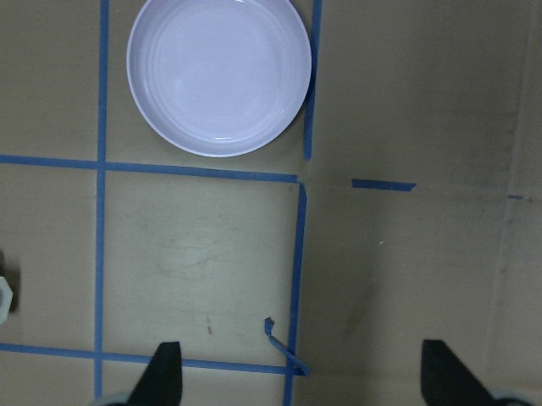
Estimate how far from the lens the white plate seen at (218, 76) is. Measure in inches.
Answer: 17.5 in or so.
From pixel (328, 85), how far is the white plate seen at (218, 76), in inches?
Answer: It's about 4.9 in.
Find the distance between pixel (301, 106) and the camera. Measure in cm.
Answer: Around 42.5 cm.
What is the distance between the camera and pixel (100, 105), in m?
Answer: Pixel (100, 105) sits about 0.456 m away.
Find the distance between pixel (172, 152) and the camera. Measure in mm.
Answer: Close to 460 mm.
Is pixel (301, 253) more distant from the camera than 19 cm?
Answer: Yes
